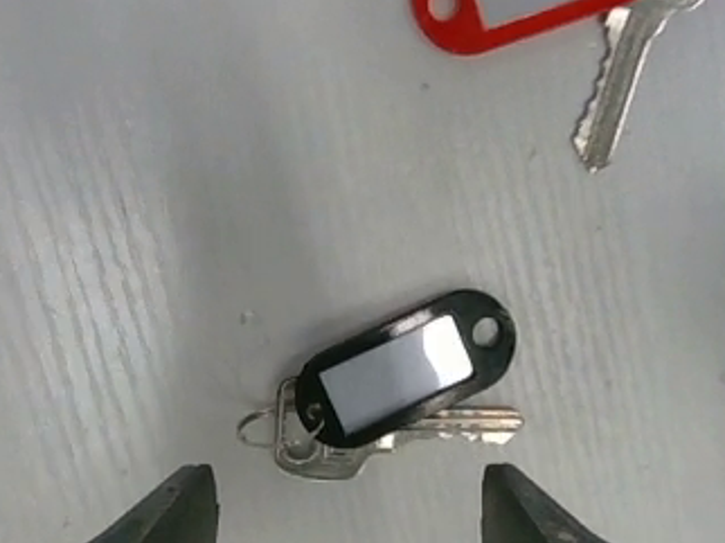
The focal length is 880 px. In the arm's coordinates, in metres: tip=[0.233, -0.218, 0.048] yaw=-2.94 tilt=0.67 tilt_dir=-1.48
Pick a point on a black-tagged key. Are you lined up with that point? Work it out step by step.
Black-tagged key: at (437, 354)
Going straight down, the gripper lands at: (332, 426)
Error right in the image ≈ 0.022 m
Error up in the image ≈ 0.015 m
Image right, in the arm's axes = (cos(yaw), sin(yaw)) = (cos(-2.94), sin(-2.94)) = (-0.980, -0.200)
Image up, in the arm's axes = (-sin(yaw), cos(yaw)) = (0.200, -0.980)
Move = error right × image right + error up × image up = 0.022 × (-0.980, -0.200) + 0.015 × (0.200, -0.980) = (-0.019, -0.019) m
Target = tip + move = (0.233, -0.218) + (-0.019, -0.019) = (0.214, -0.237) m
Distance to move = √((-0.019)² + (-0.019)²) = 0.027 m
Lined up (within 0.02 m)? 0.027 ≥ 0.02, so no
